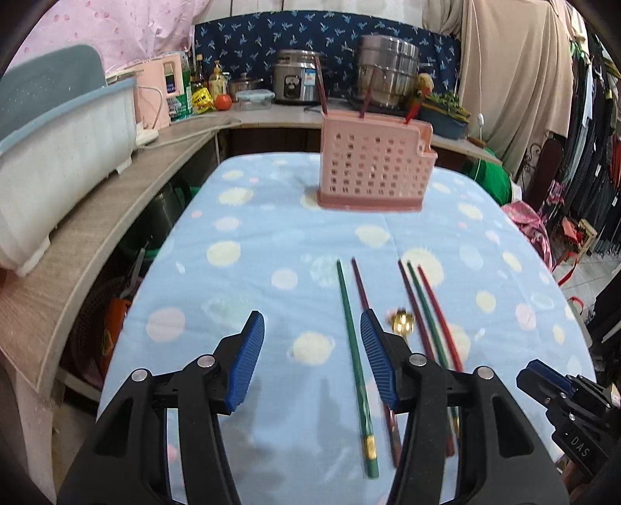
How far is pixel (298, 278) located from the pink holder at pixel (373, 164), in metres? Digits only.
0.199
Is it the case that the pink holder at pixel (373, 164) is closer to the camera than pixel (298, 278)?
no
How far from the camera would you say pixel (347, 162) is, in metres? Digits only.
0.328
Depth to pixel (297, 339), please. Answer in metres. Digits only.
0.215
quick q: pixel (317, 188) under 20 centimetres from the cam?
no
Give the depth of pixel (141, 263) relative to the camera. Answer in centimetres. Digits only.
44.5
